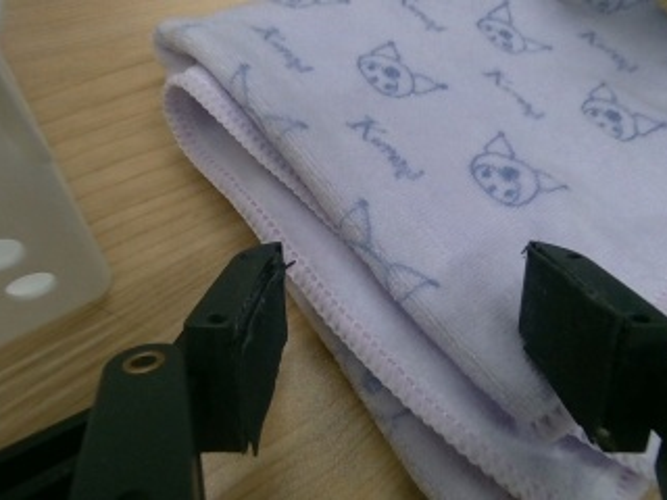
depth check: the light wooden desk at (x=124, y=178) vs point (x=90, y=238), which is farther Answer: the light wooden desk at (x=124, y=178)
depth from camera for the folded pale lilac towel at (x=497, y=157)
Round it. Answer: about 5 inches
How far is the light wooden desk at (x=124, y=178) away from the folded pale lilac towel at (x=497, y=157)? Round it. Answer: about 5 inches
